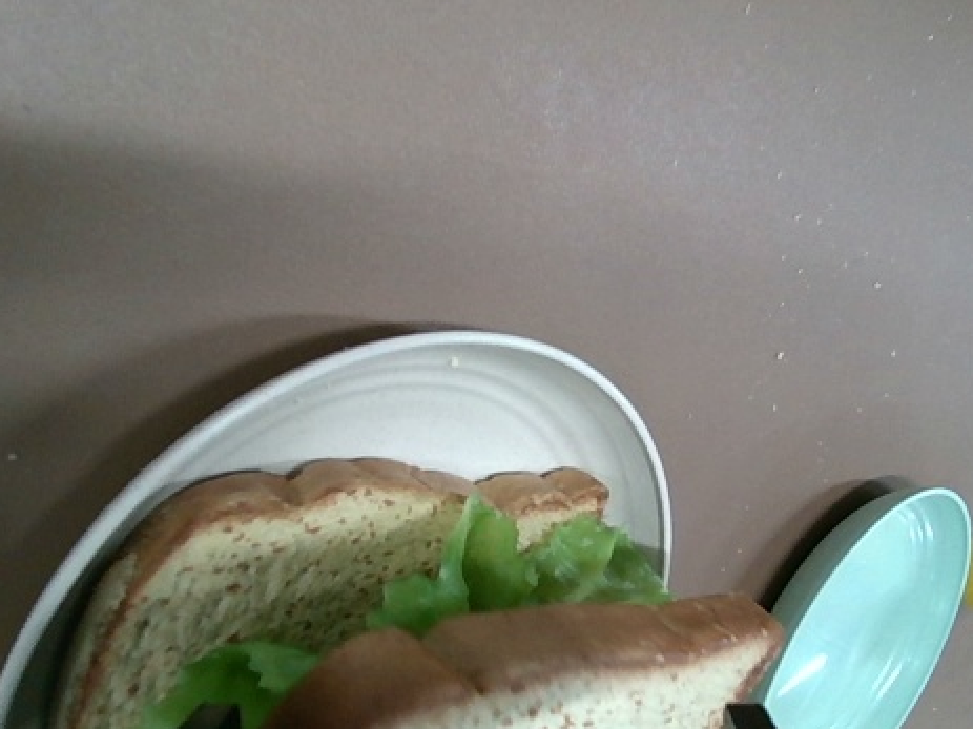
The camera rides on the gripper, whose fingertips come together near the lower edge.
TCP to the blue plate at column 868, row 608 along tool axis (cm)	30.7
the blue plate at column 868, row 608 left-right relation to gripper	right
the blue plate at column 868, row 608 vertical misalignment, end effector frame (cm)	8.0 down
